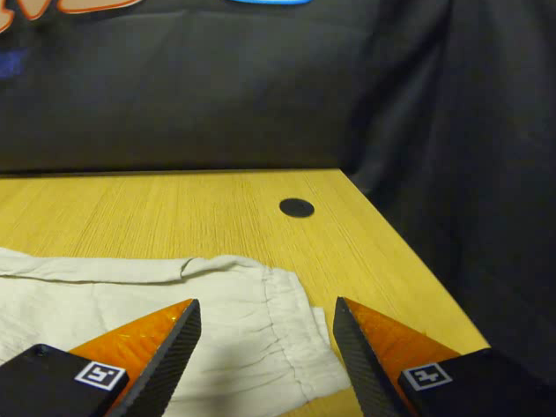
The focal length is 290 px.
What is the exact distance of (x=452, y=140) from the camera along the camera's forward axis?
49.9 cm

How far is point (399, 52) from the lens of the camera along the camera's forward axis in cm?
43.5

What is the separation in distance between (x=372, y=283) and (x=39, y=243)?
425 mm

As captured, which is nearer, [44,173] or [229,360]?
[229,360]

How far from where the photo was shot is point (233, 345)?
213mm

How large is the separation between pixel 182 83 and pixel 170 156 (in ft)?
0.516

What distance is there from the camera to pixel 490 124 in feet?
1.323

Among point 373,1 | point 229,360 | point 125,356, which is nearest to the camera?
point 125,356

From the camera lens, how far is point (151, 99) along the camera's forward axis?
42.0cm

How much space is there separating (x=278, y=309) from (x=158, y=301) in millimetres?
115

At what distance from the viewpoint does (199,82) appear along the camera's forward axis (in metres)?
0.420

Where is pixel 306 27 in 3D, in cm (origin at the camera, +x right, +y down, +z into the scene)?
(5.1, -34.4, 38.5)

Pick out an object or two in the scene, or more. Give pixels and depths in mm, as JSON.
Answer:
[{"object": "waist", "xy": [289, 331], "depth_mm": 231}]

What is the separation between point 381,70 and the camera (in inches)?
18.10

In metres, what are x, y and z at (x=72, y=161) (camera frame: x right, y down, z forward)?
(-0.410, -0.098, 0.450)

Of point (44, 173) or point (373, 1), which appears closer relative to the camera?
point (373, 1)

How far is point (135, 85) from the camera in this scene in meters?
0.396

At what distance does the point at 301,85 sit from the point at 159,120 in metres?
0.264
